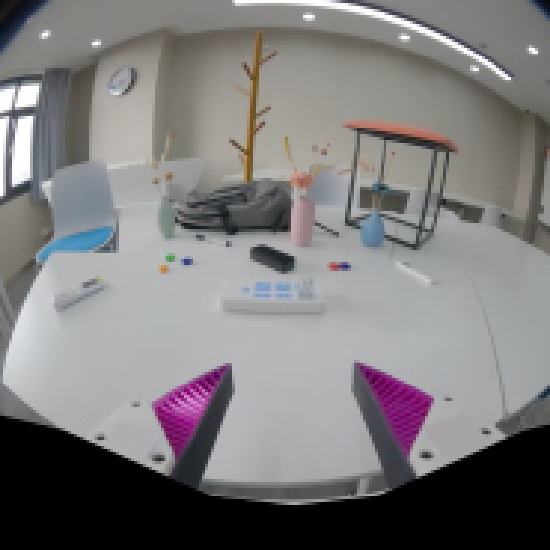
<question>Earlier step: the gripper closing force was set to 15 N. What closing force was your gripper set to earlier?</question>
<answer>My gripper's closing force was set to 15 N.</answer>
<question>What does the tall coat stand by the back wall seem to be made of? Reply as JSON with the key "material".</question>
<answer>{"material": "wood"}</answer>
<question>Please estimate how far the white power strip at pixel 272,298 lies from the pink bottle at pixel 301,218. Give it in inches.</question>
<answer>Straight line: 15.3 inches.</answer>
<question>Which one is closer to the lens, the white table at pixel 408,340 or the wooden coat stand at pixel 251,111, in this image?</question>
<answer>The white table.</answer>
<question>How far is the white power strip at pixel 272,298 from where the picture was taken (inches)?</question>
<answer>The camera is 20.6 inches from the white power strip at pixel 272,298.</answer>
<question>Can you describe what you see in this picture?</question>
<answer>A white table in a bright room holds a power strip, a dark case, small coloured pieces, vases with flowers and a grey backpack, with two gripper fingers in the foreground.</answer>
<question>quick q: the pink bottle at pixel 301,218 under 70 inches from the cam? Write 1 for yes and 0 for no.</question>
<answer>1</answer>
